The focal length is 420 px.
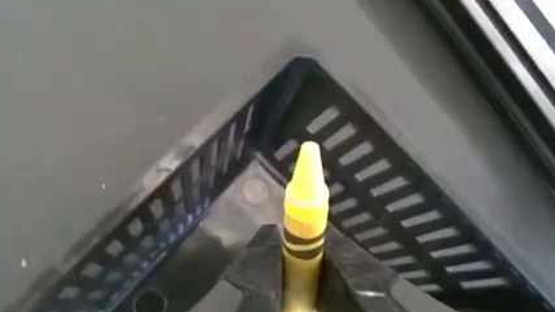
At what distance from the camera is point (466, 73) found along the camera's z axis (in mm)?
194

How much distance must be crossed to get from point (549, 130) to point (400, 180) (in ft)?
0.34

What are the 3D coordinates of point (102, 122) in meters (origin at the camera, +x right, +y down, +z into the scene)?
(-0.061, -0.012, 0.144)

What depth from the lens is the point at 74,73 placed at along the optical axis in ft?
0.47

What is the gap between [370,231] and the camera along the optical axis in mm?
145

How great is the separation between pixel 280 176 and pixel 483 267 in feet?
0.23

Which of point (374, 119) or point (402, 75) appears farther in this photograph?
point (402, 75)

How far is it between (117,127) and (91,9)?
0.148 ft

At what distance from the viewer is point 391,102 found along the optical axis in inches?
7.05

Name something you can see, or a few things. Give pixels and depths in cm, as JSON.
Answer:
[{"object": "black bin", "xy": [233, 207], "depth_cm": 14.6}]

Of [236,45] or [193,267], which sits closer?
[193,267]

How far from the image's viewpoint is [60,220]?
0.13 m

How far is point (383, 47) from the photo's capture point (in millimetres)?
184

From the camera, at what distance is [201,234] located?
0.464ft

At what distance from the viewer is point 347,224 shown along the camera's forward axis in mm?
149

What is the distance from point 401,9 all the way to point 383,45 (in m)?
0.02

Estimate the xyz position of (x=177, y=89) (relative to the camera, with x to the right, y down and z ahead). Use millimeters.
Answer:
(-37, -24, 154)

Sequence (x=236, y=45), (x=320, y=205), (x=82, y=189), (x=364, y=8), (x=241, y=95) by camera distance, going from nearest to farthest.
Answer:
(x=320, y=205) < (x=241, y=95) < (x=82, y=189) < (x=236, y=45) < (x=364, y=8)
